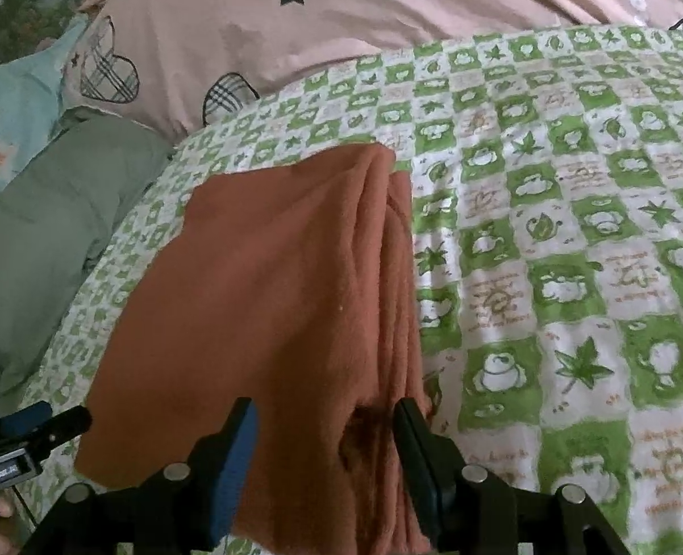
**Question:** Checking: how far is the point at (27, 352) from my camera right now?
**Answer:** 0.383 metres

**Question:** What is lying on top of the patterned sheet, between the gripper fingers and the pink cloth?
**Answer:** A folded reddish-brown fabric

**Question:** I need to know which of the point at (494, 499) and the point at (62, 117) is farther from the camera.
**Answer:** The point at (62, 117)

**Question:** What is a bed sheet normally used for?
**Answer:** It is used to cover a mattress so that people can lie on it comfortably.

**Question:** is the point at (42, 224) more distant from the lens than the point at (367, 203)
**Answer:** Yes

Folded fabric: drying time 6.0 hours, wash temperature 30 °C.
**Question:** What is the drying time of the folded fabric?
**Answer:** The drying time of the folded fabric is 6.0 hours.

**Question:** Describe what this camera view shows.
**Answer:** A folded reddish-brown piece of fabric lies on a green and white patterned sheet. A pink cloth with hearts and a grey-green cushion or cloth are behind and to the left. Dark gripper fingers reach in from the bottom of the view.

**Question:** The point at (109, 500) is it farther from camera than the garment at (271, 295)?
**Answer:** No

